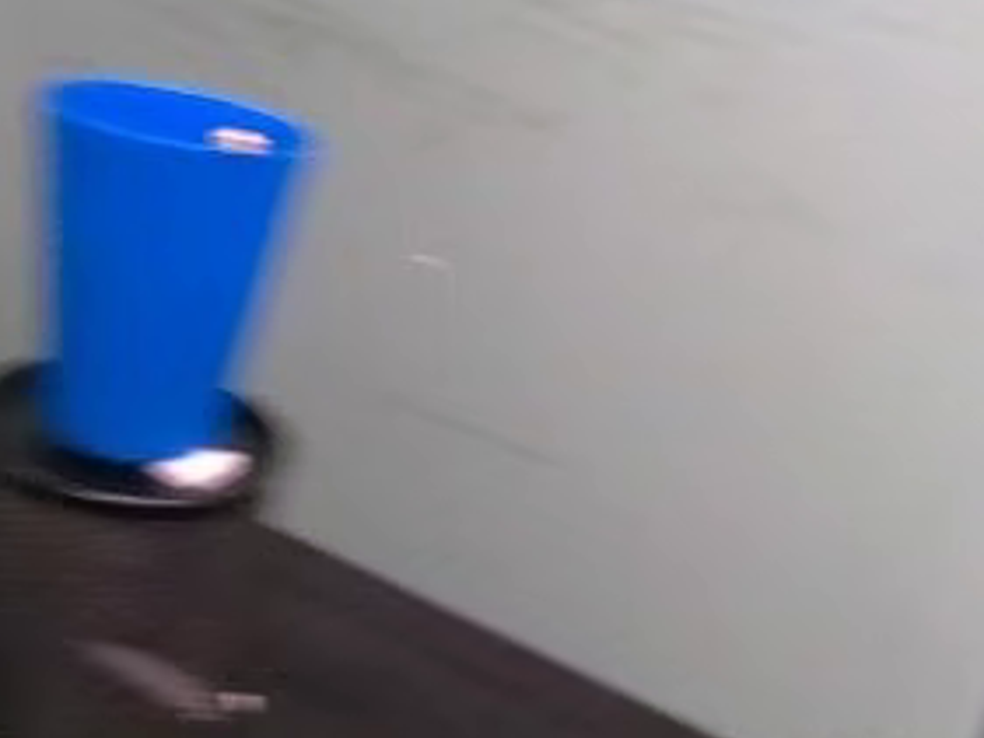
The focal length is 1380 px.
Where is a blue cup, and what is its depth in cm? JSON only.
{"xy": [169, 180], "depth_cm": 29.7}
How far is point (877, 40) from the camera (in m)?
0.676
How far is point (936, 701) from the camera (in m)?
0.744
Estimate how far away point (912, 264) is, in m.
0.695
